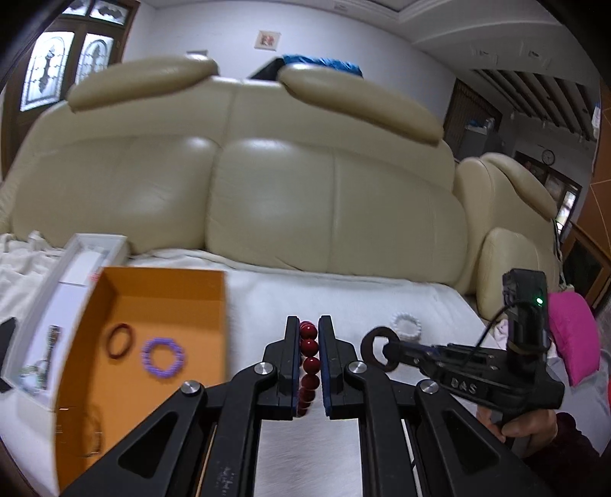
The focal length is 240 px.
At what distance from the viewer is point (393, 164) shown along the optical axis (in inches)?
21.47

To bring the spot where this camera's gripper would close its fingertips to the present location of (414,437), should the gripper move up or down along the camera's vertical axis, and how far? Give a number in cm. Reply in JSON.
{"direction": "down", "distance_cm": 2.1}

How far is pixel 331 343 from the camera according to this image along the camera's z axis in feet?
0.306

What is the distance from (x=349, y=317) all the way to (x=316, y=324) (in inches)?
2.47

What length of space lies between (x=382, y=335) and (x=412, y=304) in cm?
26.7

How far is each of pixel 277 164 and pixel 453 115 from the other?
4.737 m

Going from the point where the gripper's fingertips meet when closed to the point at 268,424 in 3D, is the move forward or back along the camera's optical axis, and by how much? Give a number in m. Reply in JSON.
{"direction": "forward", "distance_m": 0.078}

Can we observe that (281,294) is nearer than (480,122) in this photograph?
Yes

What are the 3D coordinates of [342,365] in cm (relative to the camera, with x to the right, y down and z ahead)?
(1.4, 3.8, 8.0)

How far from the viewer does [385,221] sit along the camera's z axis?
1.532 feet

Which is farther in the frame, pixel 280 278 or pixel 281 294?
pixel 280 278

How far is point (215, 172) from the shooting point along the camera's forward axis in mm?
437

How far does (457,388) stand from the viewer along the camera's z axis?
11.8cm

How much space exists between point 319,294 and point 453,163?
26.81 inches

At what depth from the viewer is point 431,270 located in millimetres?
525

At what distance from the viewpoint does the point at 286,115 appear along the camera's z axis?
1.623 feet

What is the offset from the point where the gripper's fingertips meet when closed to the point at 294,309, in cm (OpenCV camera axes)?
(-1.7, 4.0, 23.6)

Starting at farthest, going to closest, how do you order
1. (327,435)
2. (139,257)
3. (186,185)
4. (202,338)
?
(186,185)
(139,257)
(202,338)
(327,435)

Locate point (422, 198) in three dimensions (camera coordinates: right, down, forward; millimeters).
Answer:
(287, -155, 509)

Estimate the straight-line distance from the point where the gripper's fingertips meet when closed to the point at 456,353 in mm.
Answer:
169

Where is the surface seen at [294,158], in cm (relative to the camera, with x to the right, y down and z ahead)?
(-2.2, -21.0, 44.4)

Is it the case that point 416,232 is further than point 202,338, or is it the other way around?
point 416,232

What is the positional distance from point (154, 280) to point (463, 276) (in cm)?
83.0

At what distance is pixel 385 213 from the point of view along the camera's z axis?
46.7cm

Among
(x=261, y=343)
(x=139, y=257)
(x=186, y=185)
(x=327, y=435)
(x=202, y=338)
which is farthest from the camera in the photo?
(x=186, y=185)

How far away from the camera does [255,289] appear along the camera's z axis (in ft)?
1.257

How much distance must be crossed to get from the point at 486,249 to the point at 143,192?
2.982ft
